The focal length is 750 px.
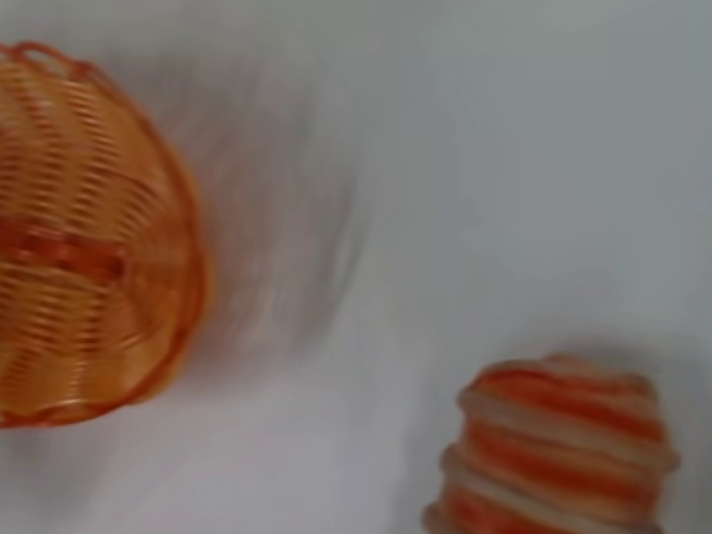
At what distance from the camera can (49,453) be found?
0.305 meters

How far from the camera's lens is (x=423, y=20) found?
0.273 metres

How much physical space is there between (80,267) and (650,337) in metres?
0.209

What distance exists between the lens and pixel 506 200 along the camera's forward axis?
0.253 metres

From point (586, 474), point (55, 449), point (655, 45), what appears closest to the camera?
point (586, 474)

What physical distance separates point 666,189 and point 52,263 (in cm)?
22.6

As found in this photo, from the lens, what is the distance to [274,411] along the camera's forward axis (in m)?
0.274

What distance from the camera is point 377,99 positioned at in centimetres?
27.5

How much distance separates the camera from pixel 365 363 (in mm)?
264

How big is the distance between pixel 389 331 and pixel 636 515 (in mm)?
104

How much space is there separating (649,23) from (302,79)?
12.3 cm

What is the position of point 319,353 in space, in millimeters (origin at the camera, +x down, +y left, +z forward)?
(31, 13, 270)

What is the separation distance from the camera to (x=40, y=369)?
0.959 feet

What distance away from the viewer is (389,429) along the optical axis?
0.844 ft

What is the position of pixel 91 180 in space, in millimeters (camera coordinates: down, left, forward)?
(-34, 103, 299)

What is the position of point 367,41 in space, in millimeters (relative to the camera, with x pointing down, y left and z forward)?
(-83, -4, 280)

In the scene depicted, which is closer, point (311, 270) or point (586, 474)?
point (586, 474)

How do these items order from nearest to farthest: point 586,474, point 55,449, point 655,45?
1. point 586,474
2. point 655,45
3. point 55,449

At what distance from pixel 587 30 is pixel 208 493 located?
0.209 m

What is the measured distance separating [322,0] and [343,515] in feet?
0.619

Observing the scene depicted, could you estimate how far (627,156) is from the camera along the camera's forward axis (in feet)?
0.790

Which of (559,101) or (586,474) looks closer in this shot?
(586,474)
